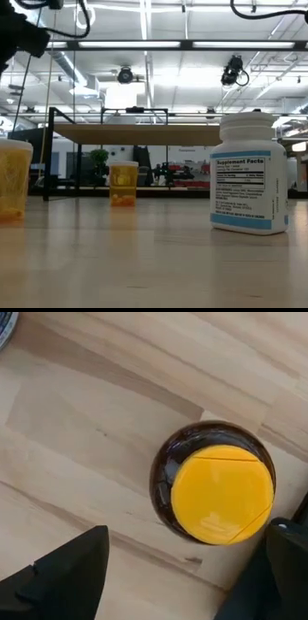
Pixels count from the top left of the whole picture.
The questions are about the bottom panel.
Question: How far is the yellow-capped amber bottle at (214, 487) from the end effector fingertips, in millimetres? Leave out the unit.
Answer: 39

